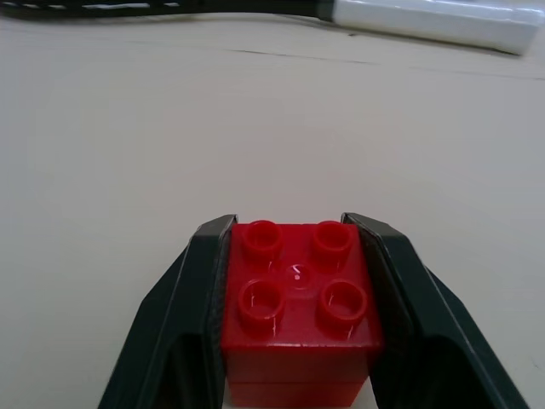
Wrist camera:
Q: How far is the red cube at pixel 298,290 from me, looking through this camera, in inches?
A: 2.8 in
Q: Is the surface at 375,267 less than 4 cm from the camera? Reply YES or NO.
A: NO
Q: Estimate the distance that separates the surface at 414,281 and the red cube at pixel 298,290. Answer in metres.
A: 0.023 m
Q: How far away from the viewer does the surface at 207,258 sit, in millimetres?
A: 67 mm
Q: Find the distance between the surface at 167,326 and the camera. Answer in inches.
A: 2.2 in
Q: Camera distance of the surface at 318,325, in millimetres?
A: 66 mm
